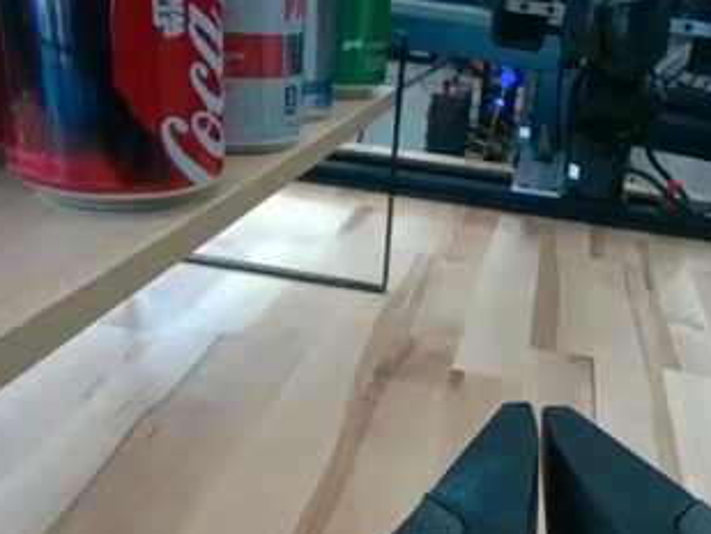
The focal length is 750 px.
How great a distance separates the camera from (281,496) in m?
0.34

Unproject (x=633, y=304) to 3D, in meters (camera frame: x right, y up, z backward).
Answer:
(0.213, -0.029, -0.547)

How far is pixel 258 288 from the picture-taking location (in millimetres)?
541

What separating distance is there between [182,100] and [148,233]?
0.133ft

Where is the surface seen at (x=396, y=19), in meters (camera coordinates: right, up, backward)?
(0.068, 0.381, -1.176)

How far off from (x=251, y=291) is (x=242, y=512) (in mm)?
224

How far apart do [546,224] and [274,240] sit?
0.855 ft

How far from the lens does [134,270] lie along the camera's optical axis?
0.21 metres

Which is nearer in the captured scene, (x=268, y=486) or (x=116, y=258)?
(x=116, y=258)

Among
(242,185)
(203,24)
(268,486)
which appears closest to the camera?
(203,24)

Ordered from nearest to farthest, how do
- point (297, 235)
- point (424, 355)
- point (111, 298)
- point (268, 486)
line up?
point (111, 298) → point (268, 486) → point (424, 355) → point (297, 235)

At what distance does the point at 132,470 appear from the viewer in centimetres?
35.7

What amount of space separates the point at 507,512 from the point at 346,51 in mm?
385

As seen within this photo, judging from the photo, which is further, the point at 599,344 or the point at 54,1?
the point at 599,344

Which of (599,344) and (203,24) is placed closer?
(203,24)

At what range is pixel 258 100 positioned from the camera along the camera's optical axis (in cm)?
30.6

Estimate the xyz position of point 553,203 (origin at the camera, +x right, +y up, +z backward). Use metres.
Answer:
(0.197, 0.063, -0.728)

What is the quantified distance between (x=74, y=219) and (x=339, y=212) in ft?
1.54

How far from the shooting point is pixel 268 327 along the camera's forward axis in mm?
491

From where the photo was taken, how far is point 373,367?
0.45 m

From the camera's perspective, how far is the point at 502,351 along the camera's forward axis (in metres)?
0.47

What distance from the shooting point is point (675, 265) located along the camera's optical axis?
24.71 inches

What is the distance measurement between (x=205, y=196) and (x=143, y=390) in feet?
0.62
